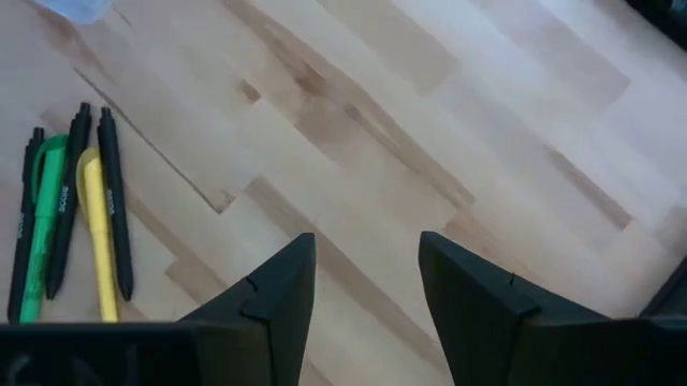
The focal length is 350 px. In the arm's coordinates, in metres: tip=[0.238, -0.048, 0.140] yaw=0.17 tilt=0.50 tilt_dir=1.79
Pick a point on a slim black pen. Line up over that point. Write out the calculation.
Slim black pen: pixel (25, 235)
Where the gripper would land: (361, 245)
Gap right in the picture ~ -0.240 m
Gap up in the picture ~ 0.006 m
Picture right, in the arm's axes = (cos(yaw), sin(yaw)) = (cos(0.17), sin(0.17)) = (0.986, 0.169)
Picture up, in the arm's axes = (-sin(yaw), cos(yaw)) = (-0.169, 0.986)
Move = gap right * picture right + gap up * picture up = -0.240 * (0.986, 0.169) + 0.006 * (-0.169, 0.986) = (-0.238, -0.035) m
Target = tip + move = (0.238, -0.048) + (-0.238, -0.035) = (0.000, -0.083) m
Length of the move = sqrt((-0.238)**2 + (-0.035)**2) = 0.241 m
Lined up before moving (within 0.02 m)? 0.241 >= 0.02, so no
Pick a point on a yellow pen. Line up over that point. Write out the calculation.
Yellow pen: pixel (89, 166)
Where the gripper would land: (361, 245)
Gap right in the picture ~ -0.198 m
Gap up in the picture ~ 0.055 m
Picture right, in the arm's axes = (cos(yaw), sin(yaw)) = (cos(0.17), sin(0.17)) = (0.986, 0.169)
Picture up, in the arm's axes = (-sin(yaw), cos(yaw)) = (-0.169, 0.986)
Move = gap right * picture right + gap up * picture up = -0.198 * (0.986, 0.169) + 0.055 * (-0.169, 0.986) = (-0.205, 0.021) m
Target = tip + move = (0.238, -0.048) + (-0.205, 0.021) = (0.033, -0.027) m
Length of the move = sqrt((-0.205)**2 + 0.021**2) = 0.206 m
Lined up before moving (within 0.02 m)? 0.206 >= 0.02, so no
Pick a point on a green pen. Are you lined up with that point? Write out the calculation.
Green pen: pixel (54, 148)
Where the gripper would land: (361, 245)
Gap right in the picture ~ -0.227 m
Gap up in the picture ~ 0.069 m
Picture right, in the arm's axes = (cos(yaw), sin(yaw)) = (cos(0.17), sin(0.17)) = (0.986, 0.169)
Picture up, in the arm's axes = (-sin(yaw), cos(yaw)) = (-0.169, 0.986)
Move = gap right * picture right + gap up * picture up = -0.227 * (0.986, 0.169) + 0.069 * (-0.169, 0.986) = (-0.235, 0.030) m
Target = tip + move = (0.238, -0.048) + (-0.235, 0.030) = (0.003, -0.018) m
Length of the move = sqrt((-0.235)**2 + 0.030**2) = 0.237 m
Lined up (within 0.02 m)? 0.237 >= 0.02, so no
